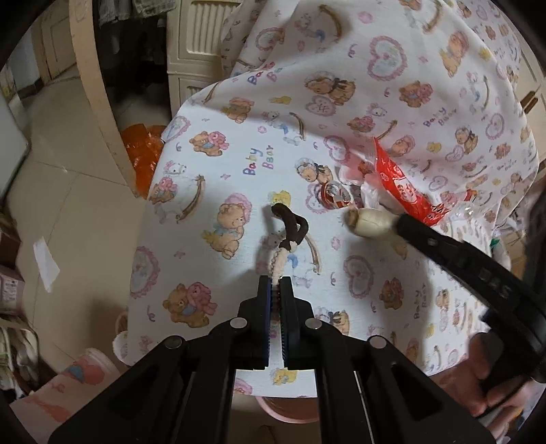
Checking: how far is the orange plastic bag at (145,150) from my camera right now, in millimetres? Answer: Roughly 478 mm from the viewpoint.
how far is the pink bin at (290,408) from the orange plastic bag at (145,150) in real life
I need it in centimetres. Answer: Around 71.9 cm.
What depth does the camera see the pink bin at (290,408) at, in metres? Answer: Close to 0.307 m.
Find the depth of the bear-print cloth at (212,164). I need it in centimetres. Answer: I'd say 15.9 cm.
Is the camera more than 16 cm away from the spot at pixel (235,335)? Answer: no
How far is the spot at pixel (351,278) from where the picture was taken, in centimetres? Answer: Depth: 15.6 cm.
